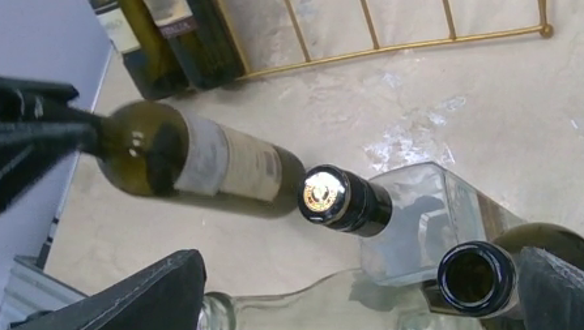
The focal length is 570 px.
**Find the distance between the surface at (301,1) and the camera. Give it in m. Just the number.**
0.692

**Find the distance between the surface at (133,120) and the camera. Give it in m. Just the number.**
0.423

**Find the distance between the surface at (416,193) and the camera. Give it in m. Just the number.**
0.320

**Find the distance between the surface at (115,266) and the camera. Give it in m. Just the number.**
0.779

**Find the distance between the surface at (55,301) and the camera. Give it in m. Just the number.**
0.822

